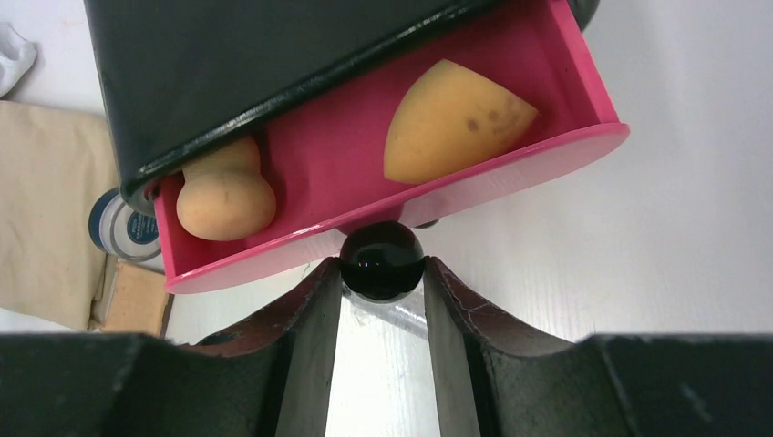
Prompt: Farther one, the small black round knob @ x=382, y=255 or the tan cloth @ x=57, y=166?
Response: The tan cloth

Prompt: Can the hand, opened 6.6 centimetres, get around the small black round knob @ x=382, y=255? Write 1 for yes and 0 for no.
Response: 1

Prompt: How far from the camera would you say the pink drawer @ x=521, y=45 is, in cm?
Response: 14.8 centimetres

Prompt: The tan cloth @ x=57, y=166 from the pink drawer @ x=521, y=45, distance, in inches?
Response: 17.4 inches

